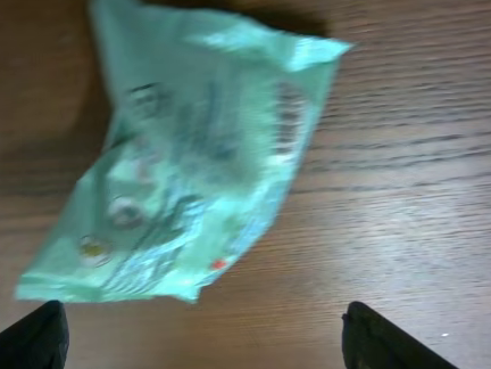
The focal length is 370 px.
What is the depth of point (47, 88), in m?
0.14
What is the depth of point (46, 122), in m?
0.15
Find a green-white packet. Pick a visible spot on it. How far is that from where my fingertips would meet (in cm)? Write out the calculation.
Where the fingertips would meet: at (199, 322), depth ~ 9.5 cm
Green-white packet: at (219, 80), depth ~ 11.5 cm
Ahead = object depth - fingertip depth = 11.5 - 9.5 = 2.0 cm
Right of the fingertips ~ 0.6 cm
Down from the fingertips ~ -6.8 cm
Total distance = sqrt(ahead**2 + right**2 + down**2) = sqrt(2.0**2 + 0.6**2 + (-6.8)**2) = 7.1 cm
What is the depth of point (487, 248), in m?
0.18
